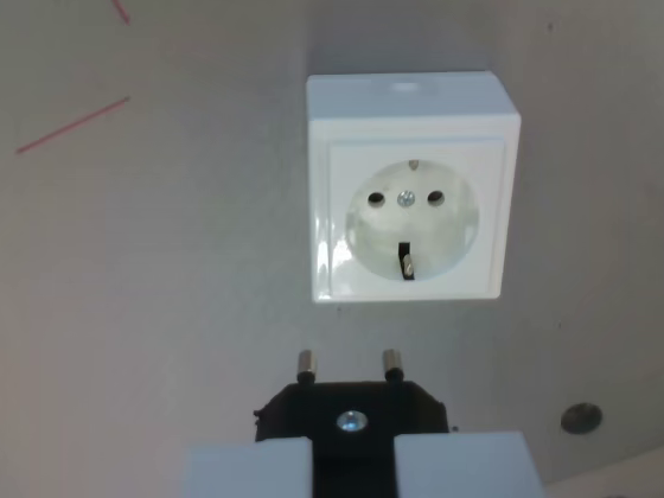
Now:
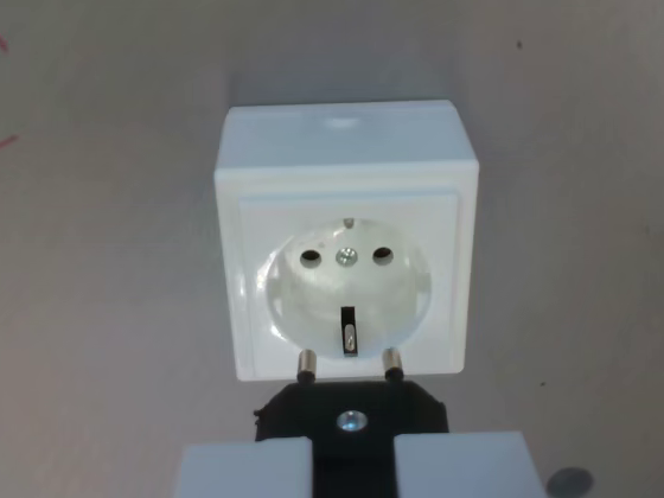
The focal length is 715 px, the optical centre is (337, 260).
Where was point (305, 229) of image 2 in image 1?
[379, 169]
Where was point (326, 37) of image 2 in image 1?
[391, 18]
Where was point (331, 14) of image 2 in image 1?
out of view
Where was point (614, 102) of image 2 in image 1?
[628, 78]
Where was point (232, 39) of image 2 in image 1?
[314, 19]
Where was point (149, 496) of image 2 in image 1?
[215, 421]
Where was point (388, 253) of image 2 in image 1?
[440, 196]
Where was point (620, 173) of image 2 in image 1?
[632, 139]
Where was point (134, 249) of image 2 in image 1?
[219, 197]
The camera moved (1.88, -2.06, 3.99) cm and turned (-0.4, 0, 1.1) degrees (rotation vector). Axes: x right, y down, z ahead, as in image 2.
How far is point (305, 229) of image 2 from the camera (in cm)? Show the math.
In image 1: (379, 169)
Lens distortion: small
With the camera's turn undone = (379, 169) rotated by (0.4, 0, -1.1) degrees = (377, 163)
Disparity in x = 377 - 305 = 72 px
Pixels from centre = 377 - 337 = 40 px
Depth = (focal length * move right - pixels from centre * move ahead) / disparity = (715 * 1.88 - 40 * 3.99) / 72 = (1344.2 - 159.6) / 72 = 1184.6 / 72 = 16.5 cm
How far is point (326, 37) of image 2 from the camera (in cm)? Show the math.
In image 1: (391, 18)
Lens distortion: small
With the camera's turn undone = (391, 18) rotated by (0.4, 0, -1.1) degrees = (386, 11)
Disparity in x = 386 - 326 = 60 px
Pixels from centre = 386 - 337 = 49 px
Depth = (focal length * move right - pixels from centre * move ahead) / disparity = (715 * 1.88 - 49 * 3.99) / 60 = (1344.2 - 195.51) / 60 = 1148.69 / 60 = 19.1 cm
